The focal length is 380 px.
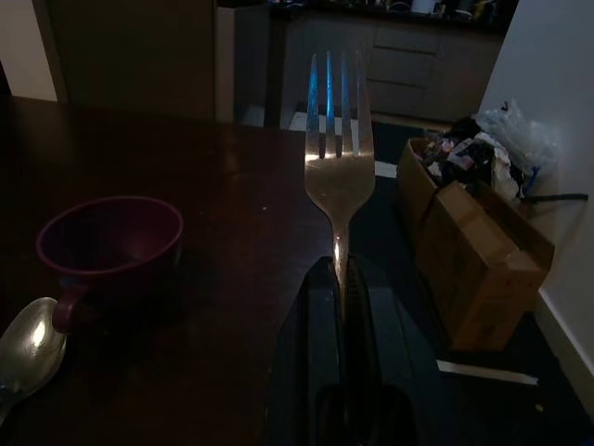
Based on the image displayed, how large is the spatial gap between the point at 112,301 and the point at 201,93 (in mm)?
903

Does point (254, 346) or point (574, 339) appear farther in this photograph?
point (574, 339)

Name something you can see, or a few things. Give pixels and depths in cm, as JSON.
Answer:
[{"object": "fork", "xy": [338, 167], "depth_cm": 12.7}]

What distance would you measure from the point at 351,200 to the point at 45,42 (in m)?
1.187

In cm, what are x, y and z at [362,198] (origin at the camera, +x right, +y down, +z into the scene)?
(2.1, -0.6, 12.2)

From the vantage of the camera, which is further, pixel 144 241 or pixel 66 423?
pixel 144 241

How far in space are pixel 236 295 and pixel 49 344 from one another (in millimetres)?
130

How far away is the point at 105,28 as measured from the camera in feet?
3.170

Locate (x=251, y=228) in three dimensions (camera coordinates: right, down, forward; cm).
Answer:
(-4.9, 1.1, 39.6)

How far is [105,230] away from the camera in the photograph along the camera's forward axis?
0.973ft

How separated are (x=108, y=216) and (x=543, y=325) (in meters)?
1.301

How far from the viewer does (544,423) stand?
917 mm

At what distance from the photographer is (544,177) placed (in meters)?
1.254

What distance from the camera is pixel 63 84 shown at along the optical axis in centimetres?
105.5

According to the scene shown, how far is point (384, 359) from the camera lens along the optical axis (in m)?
0.068

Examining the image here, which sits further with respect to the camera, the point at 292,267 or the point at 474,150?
the point at 474,150

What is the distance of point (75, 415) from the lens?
211 mm

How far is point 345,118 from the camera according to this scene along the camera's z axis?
5.41 inches
